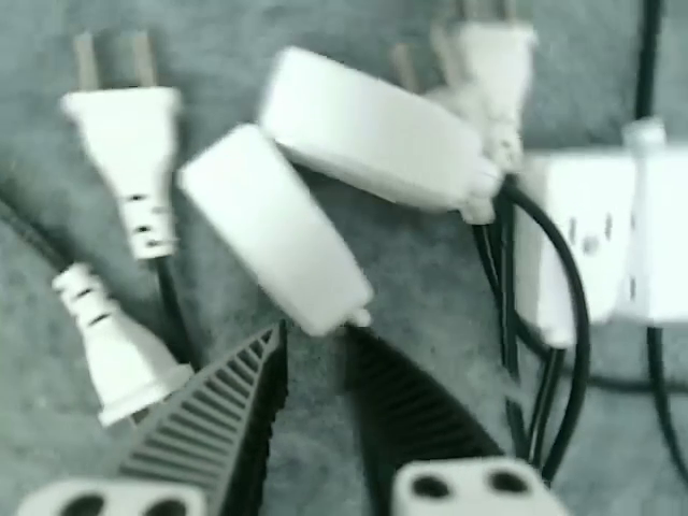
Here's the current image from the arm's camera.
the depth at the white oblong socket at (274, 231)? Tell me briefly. It's 9.9cm away.
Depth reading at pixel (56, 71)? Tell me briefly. Pixel (56, 71) sits about 9.6cm away.
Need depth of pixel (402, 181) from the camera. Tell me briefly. That's 10.0cm.
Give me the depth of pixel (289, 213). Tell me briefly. Pixel (289, 213) sits about 9.9cm away.
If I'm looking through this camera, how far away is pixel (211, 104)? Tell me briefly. Roughly 10.2cm from the viewpoint.
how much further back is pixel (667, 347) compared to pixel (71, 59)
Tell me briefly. Just about 3.6cm.
